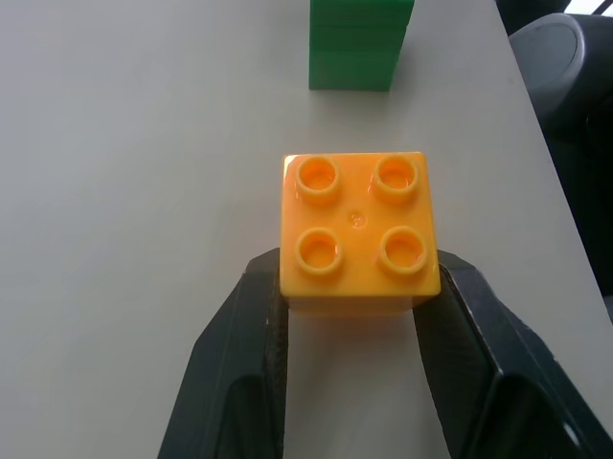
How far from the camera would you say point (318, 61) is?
0.133 m

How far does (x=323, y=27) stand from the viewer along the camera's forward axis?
4.75 inches

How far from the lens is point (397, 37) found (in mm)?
122

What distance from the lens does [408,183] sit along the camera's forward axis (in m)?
0.083

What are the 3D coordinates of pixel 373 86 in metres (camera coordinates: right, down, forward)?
(0.025, -0.055, 0.142)

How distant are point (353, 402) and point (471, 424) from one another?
0.032 m

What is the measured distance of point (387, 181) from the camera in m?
0.083

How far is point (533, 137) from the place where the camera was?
0.135m

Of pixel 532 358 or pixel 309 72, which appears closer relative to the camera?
pixel 532 358

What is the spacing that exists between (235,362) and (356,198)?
0.041 meters

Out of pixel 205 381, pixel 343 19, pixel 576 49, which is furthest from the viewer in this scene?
pixel 576 49

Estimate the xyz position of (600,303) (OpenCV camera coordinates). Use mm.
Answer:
(88, 22, 112)

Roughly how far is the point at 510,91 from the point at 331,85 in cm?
6.8

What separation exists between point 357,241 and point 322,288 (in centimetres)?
1.2

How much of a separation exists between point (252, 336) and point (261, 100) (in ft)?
0.353

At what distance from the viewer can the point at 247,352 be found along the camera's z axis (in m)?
0.062

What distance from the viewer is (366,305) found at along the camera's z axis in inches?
3.35

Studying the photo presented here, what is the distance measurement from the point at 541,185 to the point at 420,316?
0.248 feet

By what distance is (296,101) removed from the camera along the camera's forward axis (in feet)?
0.477

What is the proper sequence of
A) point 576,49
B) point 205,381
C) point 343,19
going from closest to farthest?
point 205,381
point 343,19
point 576,49

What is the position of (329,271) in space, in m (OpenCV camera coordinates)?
(0.004, 0.008, 0.073)

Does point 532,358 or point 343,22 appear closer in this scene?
point 532,358

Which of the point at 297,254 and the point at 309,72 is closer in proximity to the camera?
the point at 297,254
